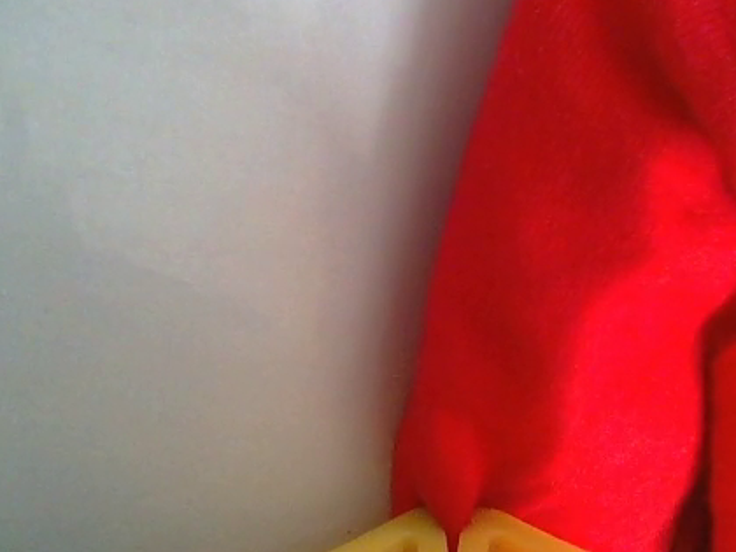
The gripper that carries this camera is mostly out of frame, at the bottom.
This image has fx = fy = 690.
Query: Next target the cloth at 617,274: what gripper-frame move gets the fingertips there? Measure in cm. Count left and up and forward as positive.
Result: [-1.9, 3.9, 0.4]
